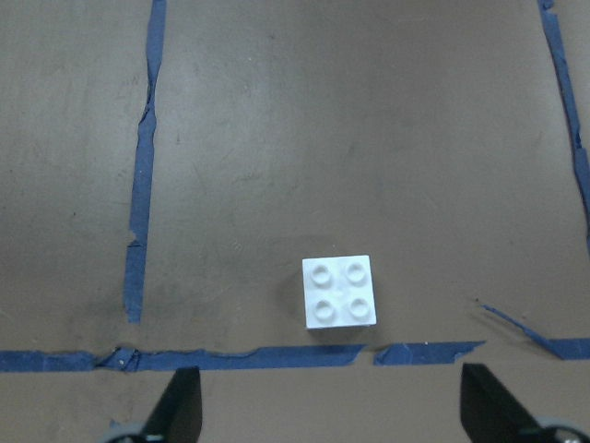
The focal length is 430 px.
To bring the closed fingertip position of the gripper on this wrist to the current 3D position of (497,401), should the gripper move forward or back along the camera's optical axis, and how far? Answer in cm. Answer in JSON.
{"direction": "back", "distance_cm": 4.0}

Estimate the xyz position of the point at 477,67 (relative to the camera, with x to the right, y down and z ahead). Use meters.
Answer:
(0.104, -0.089, 0.251)

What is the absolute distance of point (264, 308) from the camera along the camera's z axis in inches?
8.40

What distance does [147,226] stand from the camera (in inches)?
8.84

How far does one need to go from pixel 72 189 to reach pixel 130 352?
0.093 metres

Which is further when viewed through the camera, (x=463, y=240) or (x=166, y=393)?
(x=463, y=240)

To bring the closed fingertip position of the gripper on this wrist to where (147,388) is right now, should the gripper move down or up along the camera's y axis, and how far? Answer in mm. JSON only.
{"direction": "down", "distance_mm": 21}

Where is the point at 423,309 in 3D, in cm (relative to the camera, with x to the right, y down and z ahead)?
(6.2, 4.5, 21.3)

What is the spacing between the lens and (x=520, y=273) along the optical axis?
0.218 m

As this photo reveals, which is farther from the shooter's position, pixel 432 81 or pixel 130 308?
pixel 432 81

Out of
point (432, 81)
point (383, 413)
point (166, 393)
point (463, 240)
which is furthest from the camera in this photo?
point (432, 81)

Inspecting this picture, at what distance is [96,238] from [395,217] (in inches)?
6.22

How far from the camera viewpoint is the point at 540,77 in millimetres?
249

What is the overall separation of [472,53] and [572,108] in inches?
2.56

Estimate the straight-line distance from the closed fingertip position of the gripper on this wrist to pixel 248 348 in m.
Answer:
0.061

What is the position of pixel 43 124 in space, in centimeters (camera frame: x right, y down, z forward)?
(-14.6, -5.4, 24.1)

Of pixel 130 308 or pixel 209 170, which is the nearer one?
pixel 130 308

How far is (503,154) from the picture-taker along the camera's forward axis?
236 millimetres

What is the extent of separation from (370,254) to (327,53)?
0.122 m

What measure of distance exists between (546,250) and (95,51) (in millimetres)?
278

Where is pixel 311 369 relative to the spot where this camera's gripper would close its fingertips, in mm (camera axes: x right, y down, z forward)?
(-6, 13, 46)

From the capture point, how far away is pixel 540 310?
0.699 ft

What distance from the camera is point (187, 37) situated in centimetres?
25.6

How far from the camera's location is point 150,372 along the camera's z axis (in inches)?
8.07

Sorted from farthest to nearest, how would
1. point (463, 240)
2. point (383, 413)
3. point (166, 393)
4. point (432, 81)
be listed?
1. point (432, 81)
2. point (463, 240)
3. point (383, 413)
4. point (166, 393)

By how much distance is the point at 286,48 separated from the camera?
0.834 ft

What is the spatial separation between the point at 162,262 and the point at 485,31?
23.1 cm
